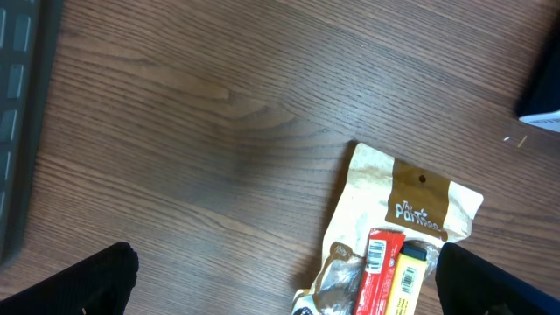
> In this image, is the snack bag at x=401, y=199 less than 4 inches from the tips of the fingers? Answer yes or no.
no
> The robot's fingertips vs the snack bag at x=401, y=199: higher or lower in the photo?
lower
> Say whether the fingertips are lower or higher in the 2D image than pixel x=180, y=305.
higher
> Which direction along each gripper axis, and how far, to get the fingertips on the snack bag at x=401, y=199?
right: 4.4 inches, then down: 3.1 inches, then forward: 5.9 inches
